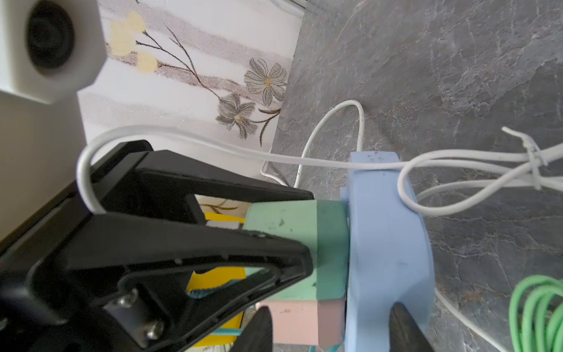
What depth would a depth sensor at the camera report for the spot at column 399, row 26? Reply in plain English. Estimated at 26.6 cm.
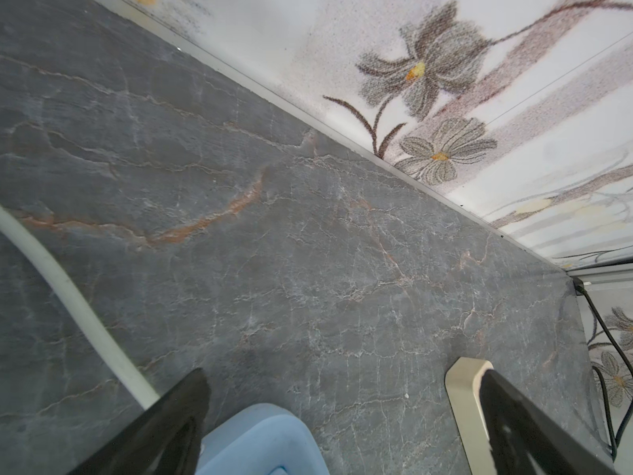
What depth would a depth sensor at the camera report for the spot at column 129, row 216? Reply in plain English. Estimated at 14.6 cm.
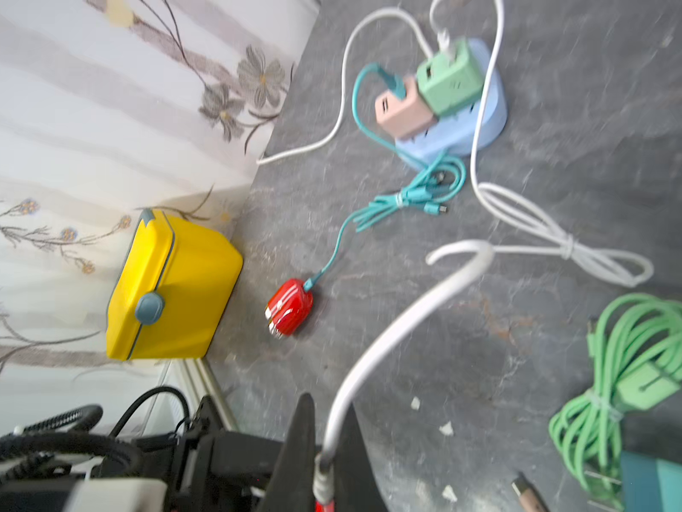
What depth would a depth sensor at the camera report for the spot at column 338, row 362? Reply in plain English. Estimated at 32.5 cm.
